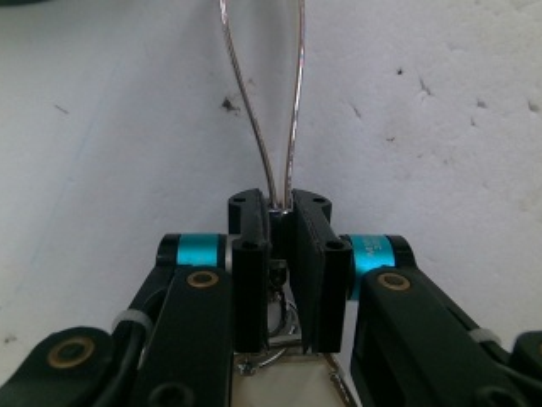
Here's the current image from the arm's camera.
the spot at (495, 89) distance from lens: 112mm
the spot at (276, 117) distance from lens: 116mm
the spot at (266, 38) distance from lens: 114mm
